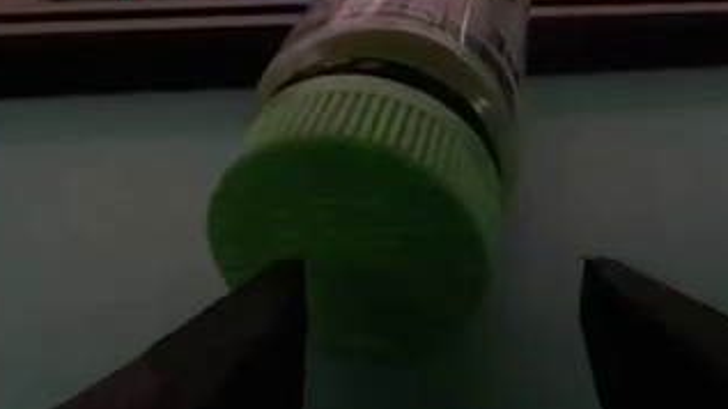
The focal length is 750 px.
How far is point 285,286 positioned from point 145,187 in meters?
0.089

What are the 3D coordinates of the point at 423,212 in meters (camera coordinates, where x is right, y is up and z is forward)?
(0.009, -0.001, 0.110)

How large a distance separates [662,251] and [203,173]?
0.106 meters

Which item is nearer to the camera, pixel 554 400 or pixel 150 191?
pixel 554 400

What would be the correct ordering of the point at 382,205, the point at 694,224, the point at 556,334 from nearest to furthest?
1. the point at 382,205
2. the point at 556,334
3. the point at 694,224

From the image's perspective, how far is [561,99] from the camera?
21.4 cm

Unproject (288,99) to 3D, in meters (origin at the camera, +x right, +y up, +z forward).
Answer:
(-0.012, 0.017, 0.120)

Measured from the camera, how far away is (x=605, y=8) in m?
0.230

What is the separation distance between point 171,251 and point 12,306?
3.1 cm

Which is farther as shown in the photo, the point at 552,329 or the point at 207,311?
the point at 552,329

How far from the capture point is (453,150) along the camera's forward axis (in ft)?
0.378

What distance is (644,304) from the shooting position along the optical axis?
8.7 centimetres

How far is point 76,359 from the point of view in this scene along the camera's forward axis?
13.3 centimetres

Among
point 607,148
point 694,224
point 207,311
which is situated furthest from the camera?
point 607,148

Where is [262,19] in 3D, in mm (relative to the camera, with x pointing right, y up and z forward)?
(-29, 54, 214)

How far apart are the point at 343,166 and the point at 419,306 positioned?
1.02 inches

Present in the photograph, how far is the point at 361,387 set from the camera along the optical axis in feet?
0.429

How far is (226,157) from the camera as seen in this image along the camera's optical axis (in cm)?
18.5

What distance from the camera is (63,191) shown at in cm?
17.2

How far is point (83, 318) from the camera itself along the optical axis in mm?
141

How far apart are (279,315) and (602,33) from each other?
0.577ft
